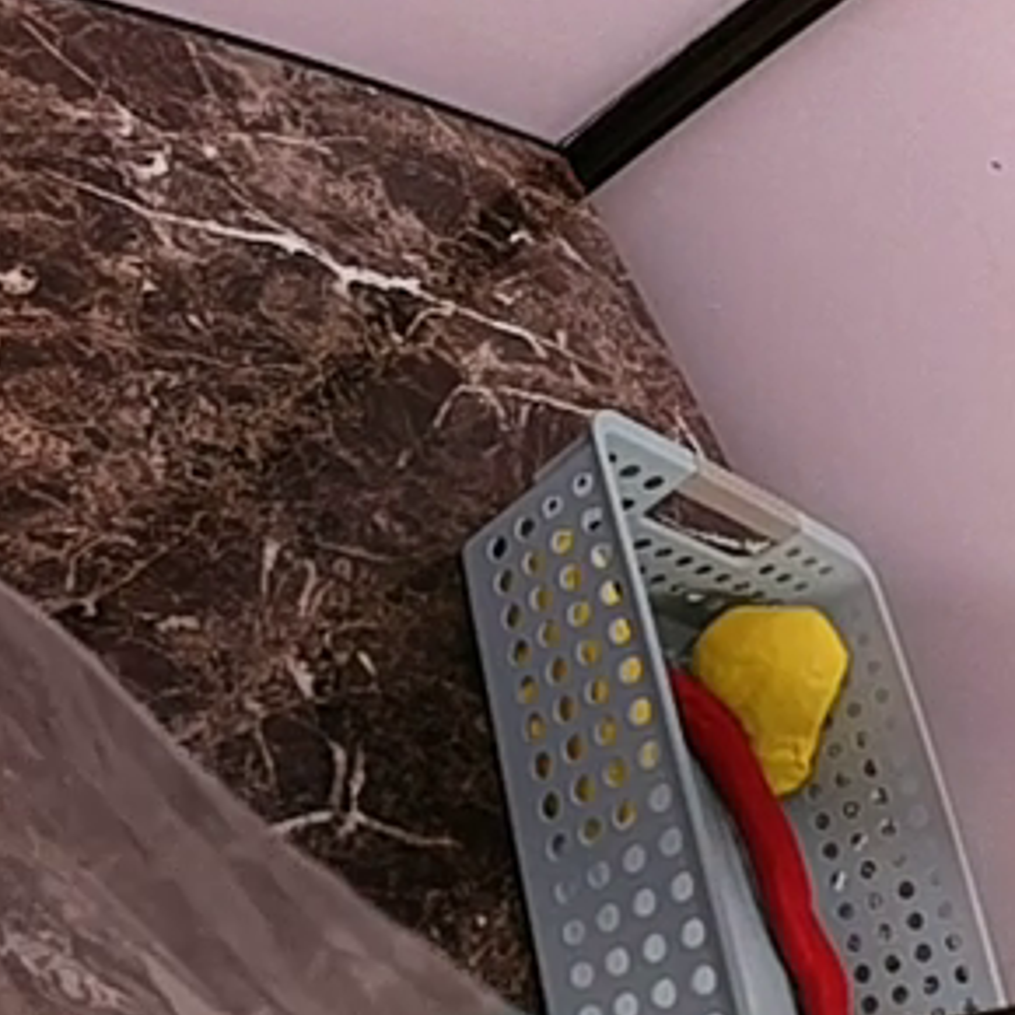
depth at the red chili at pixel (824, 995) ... 49.0 cm
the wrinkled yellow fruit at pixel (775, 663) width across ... 5.7 cm
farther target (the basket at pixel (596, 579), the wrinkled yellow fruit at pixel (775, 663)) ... The wrinkled yellow fruit
